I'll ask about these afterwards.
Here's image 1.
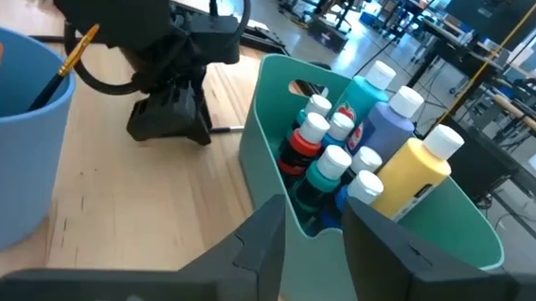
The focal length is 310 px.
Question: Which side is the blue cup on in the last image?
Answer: Left.

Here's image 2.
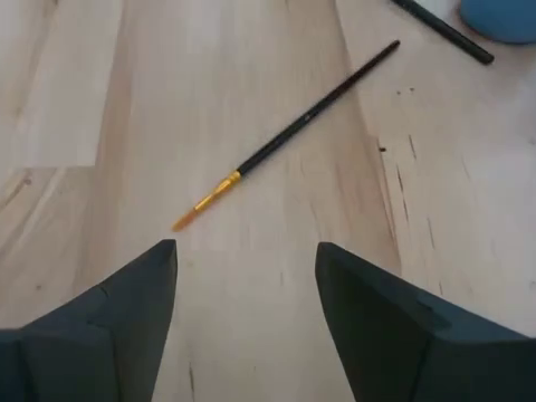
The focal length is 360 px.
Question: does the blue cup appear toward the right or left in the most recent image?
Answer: Right.

